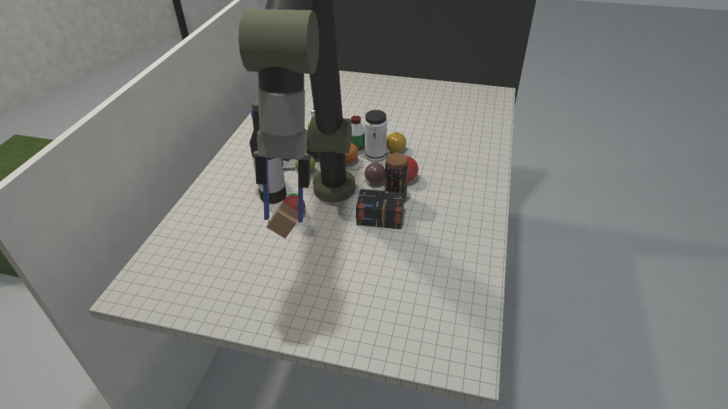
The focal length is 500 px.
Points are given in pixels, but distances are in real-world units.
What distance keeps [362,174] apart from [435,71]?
0.67m

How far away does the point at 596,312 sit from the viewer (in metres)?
2.19

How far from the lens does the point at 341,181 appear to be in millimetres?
1410

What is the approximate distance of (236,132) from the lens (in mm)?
1705

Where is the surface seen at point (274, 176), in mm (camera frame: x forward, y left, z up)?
(1361, 243, 76)

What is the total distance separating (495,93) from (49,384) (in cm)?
205.9

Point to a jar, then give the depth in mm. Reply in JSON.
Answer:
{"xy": [396, 174], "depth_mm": 1330}

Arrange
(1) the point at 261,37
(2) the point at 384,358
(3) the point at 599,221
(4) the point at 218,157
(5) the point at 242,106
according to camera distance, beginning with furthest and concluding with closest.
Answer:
1. (3) the point at 599,221
2. (5) the point at 242,106
3. (4) the point at 218,157
4. (2) the point at 384,358
5. (1) the point at 261,37

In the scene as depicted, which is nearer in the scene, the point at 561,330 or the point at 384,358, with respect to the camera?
the point at 384,358

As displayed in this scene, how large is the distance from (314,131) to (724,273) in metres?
2.16

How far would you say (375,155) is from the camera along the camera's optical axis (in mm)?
1545

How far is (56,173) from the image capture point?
1.14m

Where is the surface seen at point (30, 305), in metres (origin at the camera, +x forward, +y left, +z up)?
(2.273, 1.507, -0.457)

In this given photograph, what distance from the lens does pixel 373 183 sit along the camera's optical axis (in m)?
1.46

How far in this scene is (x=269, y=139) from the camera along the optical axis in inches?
32.10

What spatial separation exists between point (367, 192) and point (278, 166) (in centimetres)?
25.1

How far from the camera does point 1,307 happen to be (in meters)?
2.27

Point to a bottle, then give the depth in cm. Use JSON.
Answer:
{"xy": [357, 134], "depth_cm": 154.4}

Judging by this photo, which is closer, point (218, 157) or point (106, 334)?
point (106, 334)

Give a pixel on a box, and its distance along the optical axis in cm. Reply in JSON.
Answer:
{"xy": [379, 208], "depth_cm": 129.8}
